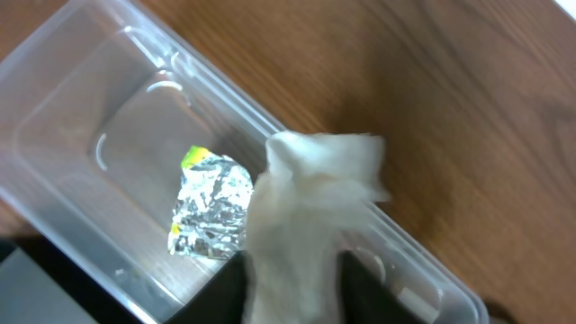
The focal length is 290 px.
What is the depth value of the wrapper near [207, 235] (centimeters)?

The depth is 21.2 centimeters.

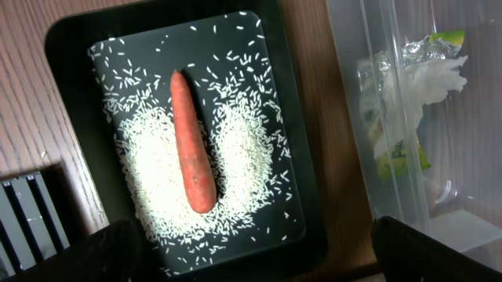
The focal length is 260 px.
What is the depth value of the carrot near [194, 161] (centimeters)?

The depth is 23.9 centimeters.

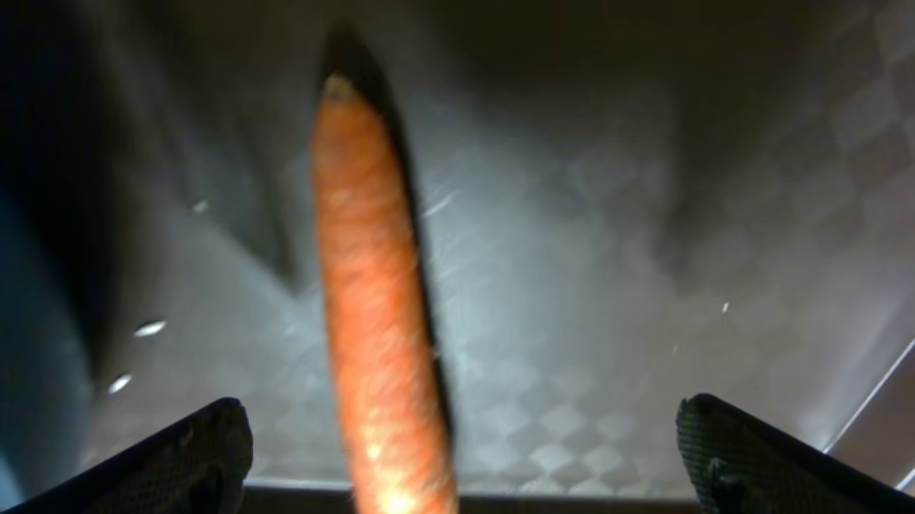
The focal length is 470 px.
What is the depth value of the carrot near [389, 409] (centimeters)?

The depth is 10.1 centimeters.

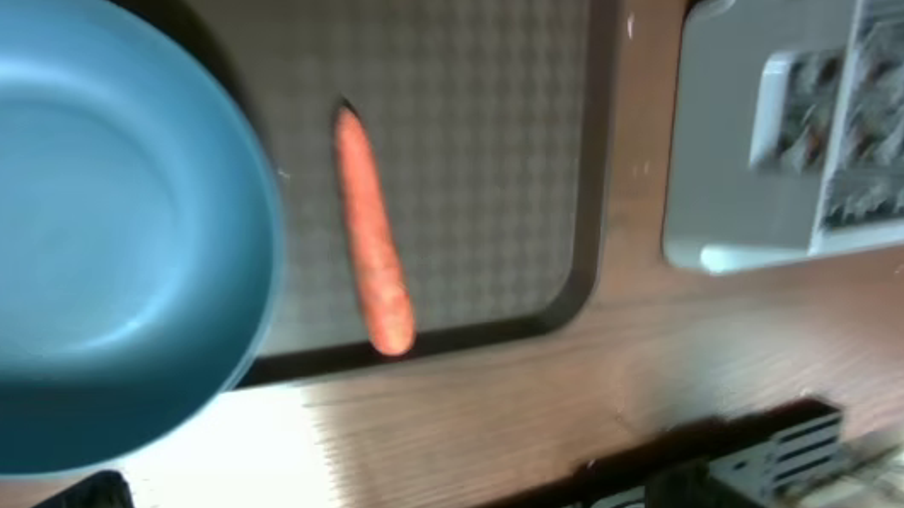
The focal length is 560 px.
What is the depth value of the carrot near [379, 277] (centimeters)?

The depth is 29.3 centimeters.

